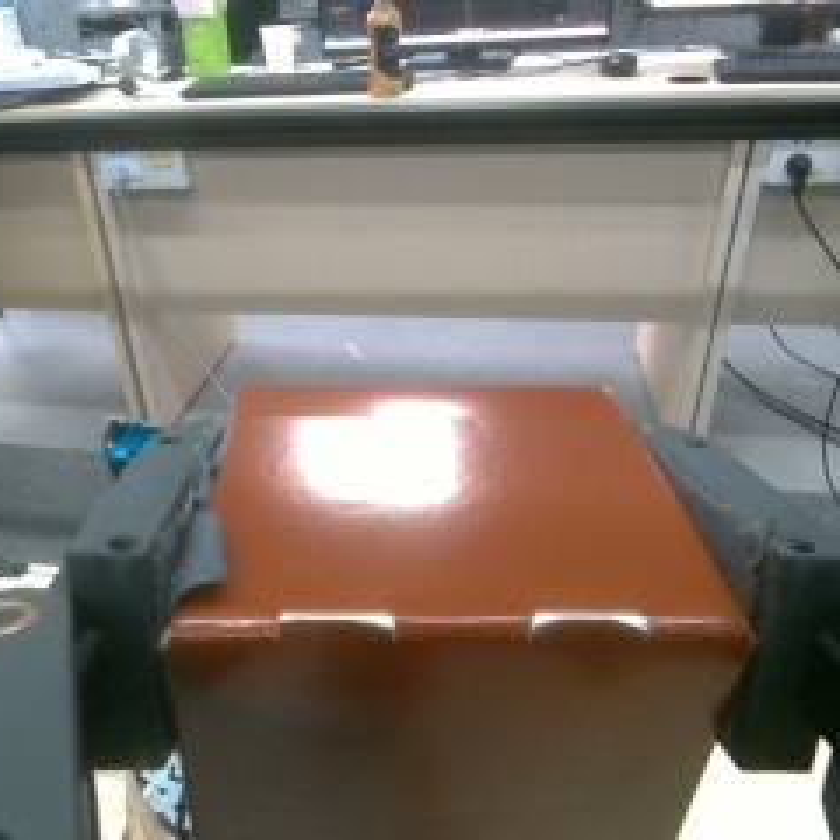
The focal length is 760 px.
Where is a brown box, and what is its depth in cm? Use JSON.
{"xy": [460, 656], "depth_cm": 6.6}
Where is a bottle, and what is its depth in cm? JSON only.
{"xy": [383, 54], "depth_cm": 126.7}
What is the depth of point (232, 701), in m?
0.068
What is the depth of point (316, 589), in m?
0.068
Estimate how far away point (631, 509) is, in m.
0.079
